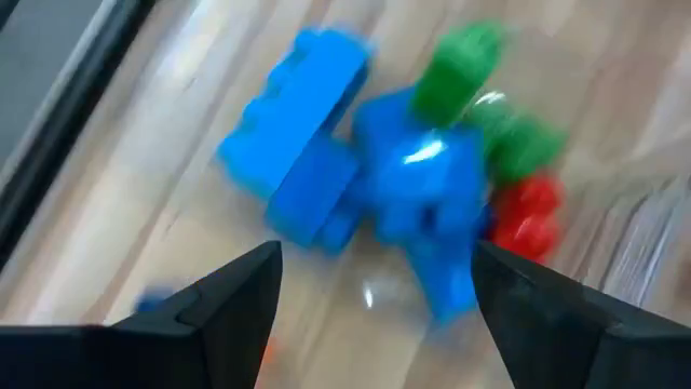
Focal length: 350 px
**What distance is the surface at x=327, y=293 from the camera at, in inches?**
10.1 in

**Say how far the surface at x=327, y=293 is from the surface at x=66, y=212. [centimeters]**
22.1 cm

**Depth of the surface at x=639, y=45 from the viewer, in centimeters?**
26.9 cm

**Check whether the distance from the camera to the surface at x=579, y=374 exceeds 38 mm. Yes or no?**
yes

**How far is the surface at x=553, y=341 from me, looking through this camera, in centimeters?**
7.1 cm

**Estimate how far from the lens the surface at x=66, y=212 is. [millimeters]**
279 mm

